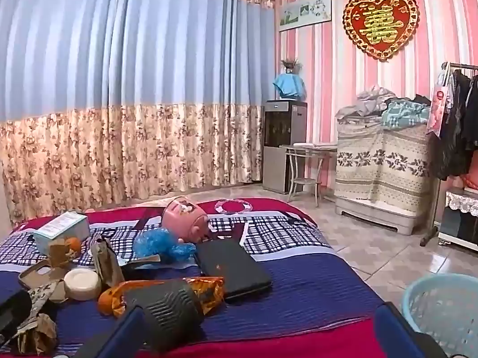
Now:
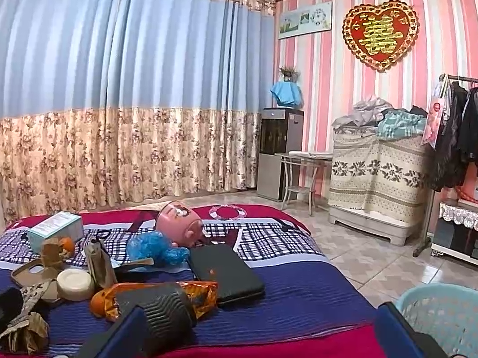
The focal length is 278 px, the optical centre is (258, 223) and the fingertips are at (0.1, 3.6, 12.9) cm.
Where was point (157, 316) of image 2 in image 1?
[165, 313]
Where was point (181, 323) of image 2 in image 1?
[189, 319]
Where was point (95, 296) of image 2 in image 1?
[103, 295]
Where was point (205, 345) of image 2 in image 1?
[214, 341]
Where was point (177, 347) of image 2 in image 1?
[186, 343]
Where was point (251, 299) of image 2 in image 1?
[258, 293]
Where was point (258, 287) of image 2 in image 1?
[265, 281]
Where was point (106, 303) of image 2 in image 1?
[113, 301]
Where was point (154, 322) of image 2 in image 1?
[162, 319]
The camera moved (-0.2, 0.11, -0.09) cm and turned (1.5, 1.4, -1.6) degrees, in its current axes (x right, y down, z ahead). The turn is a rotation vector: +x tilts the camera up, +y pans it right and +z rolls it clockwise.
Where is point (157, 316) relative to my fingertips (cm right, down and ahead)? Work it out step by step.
Same point in image 1: (165, 313)
Lens distortion: too large to triangulate
Depth by eye ≈ 25.1 cm
Right of the camera ≈ -10.0 cm
Down from the camera ≈ 9.3 cm
From the fingertips = (right, down, depth) − fingertips = (-10.0, 9.3, 25.1) − (0.1, 3.6, 12.9) = (-10.1, 5.7, 12.2) cm
Between the fingers? no
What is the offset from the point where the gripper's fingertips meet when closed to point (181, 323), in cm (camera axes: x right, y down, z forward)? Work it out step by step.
Same point in image 1: (189, 319)
Lens distortion: small
Without the rotation = (189, 319) rotated by (-1.5, -1.4, 1.6) degrees = (178, 326)
Disparity in x = 178 − 181 = -3 px, too small to triangulate
Depth by eye ≈ 26.4 cm
Right of the camera ≈ -7.9 cm
Down from the camera ≈ 10.3 cm
From the fingertips = (right, down, depth) − fingertips = (-7.9, 10.3, 26.4) − (0.1, 3.6, 12.9) = (-8.0, 6.7, 13.5) cm
Between the fingers? no
